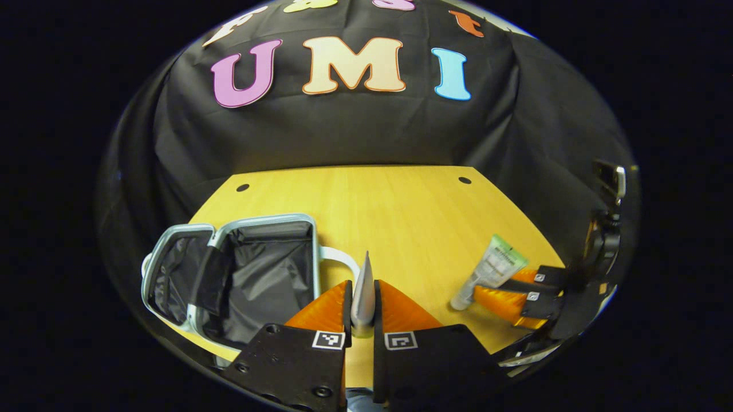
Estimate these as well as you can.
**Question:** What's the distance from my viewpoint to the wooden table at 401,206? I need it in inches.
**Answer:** ~19.6 inches

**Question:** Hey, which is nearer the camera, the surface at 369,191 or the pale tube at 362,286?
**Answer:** the pale tube at 362,286

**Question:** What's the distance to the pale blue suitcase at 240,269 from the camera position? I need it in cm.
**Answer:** ~28.9 centimeters

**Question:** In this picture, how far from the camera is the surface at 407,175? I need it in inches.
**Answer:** ~25.4 inches

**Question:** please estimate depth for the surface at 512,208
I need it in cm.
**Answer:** ~50.6 centimeters

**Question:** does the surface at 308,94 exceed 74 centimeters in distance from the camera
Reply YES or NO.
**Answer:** NO

